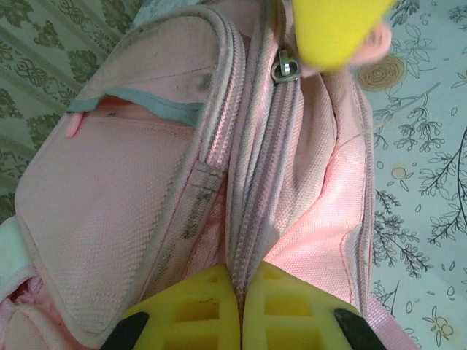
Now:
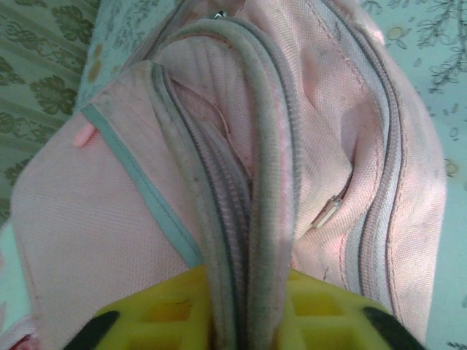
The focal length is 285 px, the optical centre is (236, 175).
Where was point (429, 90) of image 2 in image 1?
[428, 240]
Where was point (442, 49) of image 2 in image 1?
[442, 203]
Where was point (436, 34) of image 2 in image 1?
[437, 186]
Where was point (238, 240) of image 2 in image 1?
moved
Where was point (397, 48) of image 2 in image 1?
[400, 188]
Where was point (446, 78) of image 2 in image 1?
[445, 233]
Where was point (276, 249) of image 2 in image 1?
moved
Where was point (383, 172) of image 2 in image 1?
out of view
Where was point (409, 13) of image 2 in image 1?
[413, 157]
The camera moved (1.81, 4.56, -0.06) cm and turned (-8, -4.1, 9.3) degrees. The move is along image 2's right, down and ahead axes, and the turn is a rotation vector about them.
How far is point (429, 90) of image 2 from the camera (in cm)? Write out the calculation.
Same point in image 1: (428, 240)
Lens distortion: small
Corrected for the turn = (428, 240) rotated by (8, 4.1, -9.3) degrees = (461, 167)
Parallax in y = 167 - 90 = 77 px
Pixels from centre = 167 - 175 = -8 px
Depth = (focal length * move down - pixels from centre * move ahead) / parallax = (285 * 4.56 - (-8) * (-0.06)) / 77 = (1299.6 - 0.48) / 77 = 1299.12 / 77 = 16.9 cm
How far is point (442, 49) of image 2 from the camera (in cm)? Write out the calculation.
Same point in image 1: (442, 203)
Lens distortion: small
Corrected for the turn = (442, 203) rotated by (8, 4.1, -9.3) degrees = (474, 126)
Parallax in y = 126 - 49 = 77 px
Pixels from centre = 126 - 175 = -49 px
Depth = (focal length * move down - pixels from centre * move ahead) / parallax = (285 * 4.56 - (-49) * (-0.06)) / 77 = (1299.6 - 2.94) / 77 = 1296.66 / 77 = 16.8 cm
